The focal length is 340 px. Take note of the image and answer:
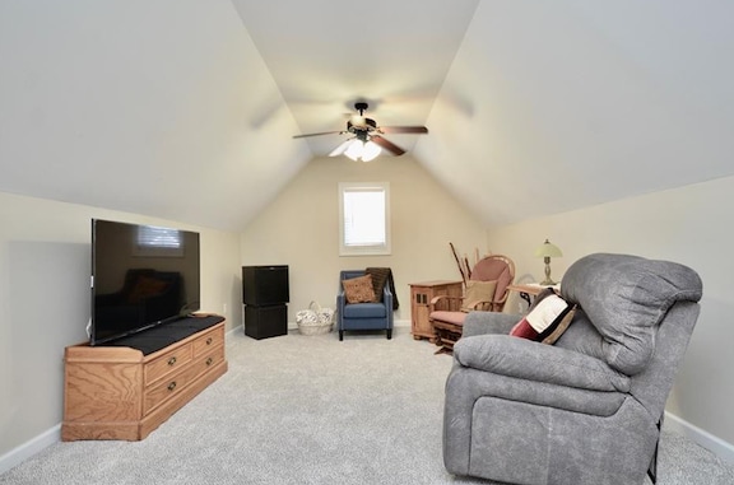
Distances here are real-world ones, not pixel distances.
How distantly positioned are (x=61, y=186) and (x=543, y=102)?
3.13 metres

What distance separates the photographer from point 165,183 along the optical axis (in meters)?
2.95

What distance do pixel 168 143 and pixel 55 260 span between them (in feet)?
3.42

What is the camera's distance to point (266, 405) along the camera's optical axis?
2564 millimetres

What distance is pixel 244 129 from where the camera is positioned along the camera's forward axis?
10.5 ft

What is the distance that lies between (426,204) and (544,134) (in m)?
2.82

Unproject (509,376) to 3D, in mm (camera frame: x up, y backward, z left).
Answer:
(-594, -1480, -633)

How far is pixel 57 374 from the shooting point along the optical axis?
2.16m

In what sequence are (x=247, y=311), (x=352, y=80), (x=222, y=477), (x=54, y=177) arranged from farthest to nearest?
1. (x=247, y=311)
2. (x=352, y=80)
3. (x=54, y=177)
4. (x=222, y=477)

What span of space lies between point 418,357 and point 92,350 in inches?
109

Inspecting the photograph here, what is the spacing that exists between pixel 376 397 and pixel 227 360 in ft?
6.04

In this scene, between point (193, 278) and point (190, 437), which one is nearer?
point (190, 437)

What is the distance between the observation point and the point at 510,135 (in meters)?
2.87

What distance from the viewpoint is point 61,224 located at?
88.6 inches

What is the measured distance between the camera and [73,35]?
1.61m

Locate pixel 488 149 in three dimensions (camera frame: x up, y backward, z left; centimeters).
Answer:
(91, -331, -120)

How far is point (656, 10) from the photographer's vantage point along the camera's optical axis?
55.6 inches

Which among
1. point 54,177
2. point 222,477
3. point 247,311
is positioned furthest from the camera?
point 247,311

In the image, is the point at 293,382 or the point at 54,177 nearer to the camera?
the point at 54,177

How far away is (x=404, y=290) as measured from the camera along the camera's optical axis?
5266 millimetres

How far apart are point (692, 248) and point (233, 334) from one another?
4906 mm

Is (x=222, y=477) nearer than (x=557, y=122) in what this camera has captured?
Yes

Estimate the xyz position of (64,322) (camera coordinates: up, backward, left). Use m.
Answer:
(-0.51, -2.23, 1.90)
